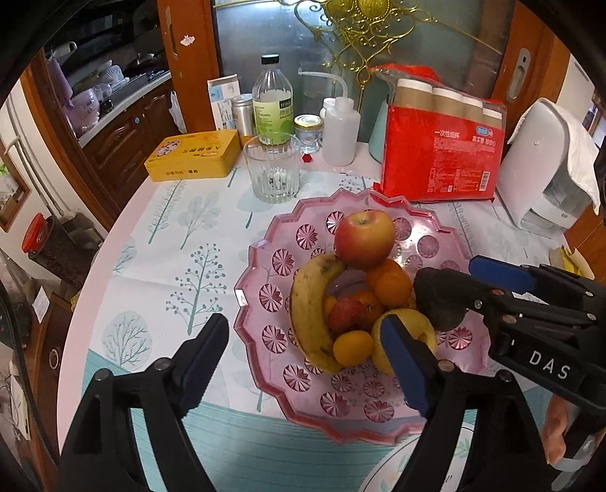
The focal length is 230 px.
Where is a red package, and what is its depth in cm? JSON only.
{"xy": [438, 156], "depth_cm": 28.7}
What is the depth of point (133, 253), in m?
0.308
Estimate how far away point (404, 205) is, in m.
0.271
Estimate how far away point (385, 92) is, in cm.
37.4
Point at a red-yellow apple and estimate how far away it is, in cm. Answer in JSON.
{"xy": [364, 236], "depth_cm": 22.7}
